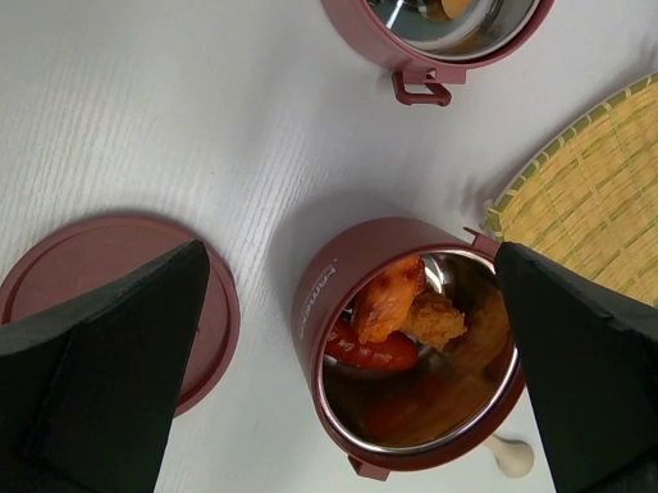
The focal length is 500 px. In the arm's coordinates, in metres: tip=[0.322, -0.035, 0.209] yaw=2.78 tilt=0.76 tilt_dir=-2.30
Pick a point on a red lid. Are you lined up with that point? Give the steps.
Red lid: at (96, 250)
Going straight down, the gripper lands at: (262, 172)
Error right in the image: about -0.103 m
Error up in the image: about -0.044 m
Image right, in the arm's axes = (cos(yaw), sin(yaw)) = (cos(2.78), sin(2.78)) = (-0.935, 0.354)
Image up, in the arm's axes = (-sin(yaw), cos(yaw)) = (-0.354, -0.935)
Move = error right * image right + error up * image up = -0.103 * (-0.935, 0.354) + (-0.044) * (-0.354, -0.935) = (0.112, 0.005) m
Target = tip + move = (0.322, -0.035) + (0.112, 0.005) = (0.434, -0.030) m
Length of the move = sqrt(0.112^2 + 0.005^2) = 0.112 m
Lined up (within 0.02 m)? 0.112 >= 0.02, so no
